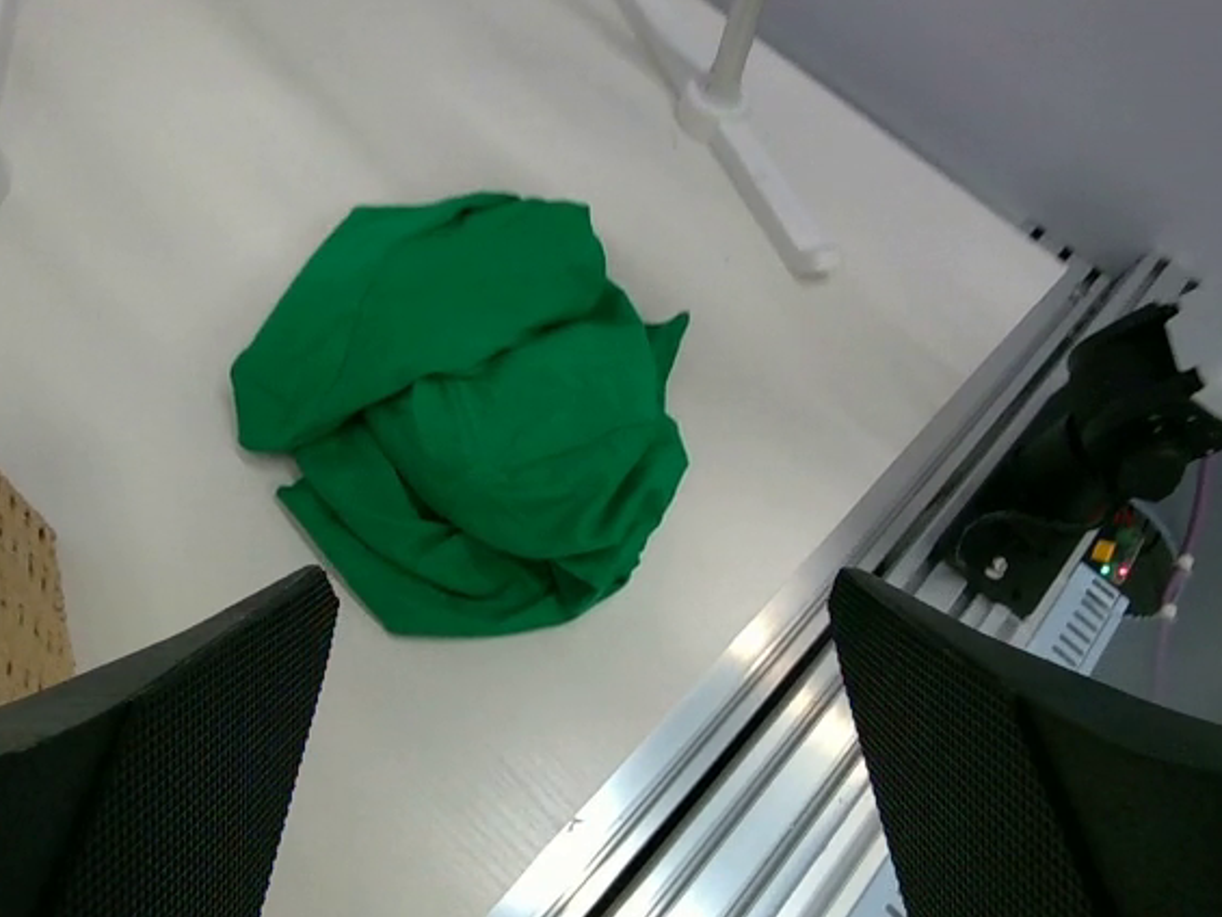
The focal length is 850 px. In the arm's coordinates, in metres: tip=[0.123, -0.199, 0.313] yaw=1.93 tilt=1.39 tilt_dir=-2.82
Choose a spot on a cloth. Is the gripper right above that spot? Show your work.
Cloth: at (457, 379)
Going straight down, the gripper lands at: (471, 826)
Error right in the image: about -0.028 m
Error up in the image: about 0.212 m
Image right, in the arm's axes = (cos(yaw), sin(yaw)) = (cos(1.93), sin(1.93)) = (-0.352, 0.936)
Image up, in the arm's axes = (-sin(yaw), cos(yaw)) = (-0.936, -0.352)
Move = error right * image right + error up * image up = -0.028 * (-0.352, 0.936) + 0.212 * (-0.936, -0.352) = (-0.189, -0.101) m
Goal = tip + move = (0.123, -0.199) + (-0.189, -0.101) = (-0.066, -0.300) m
Distance to move = sqrt((-0.189)^2 + (-0.101)^2) = 0.214 m
Lined up (within 0.02 m)? 0.214 >= 0.02, so no
